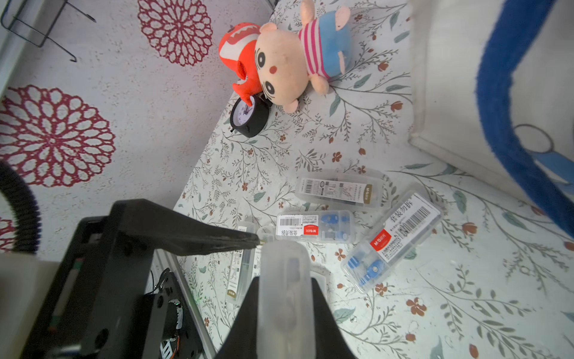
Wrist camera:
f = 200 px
longest extent of the paper barcode label seen at (415, 213) - 8 cm.
the paper barcode label seen at (415, 213) z distance from camera - 22 cm.
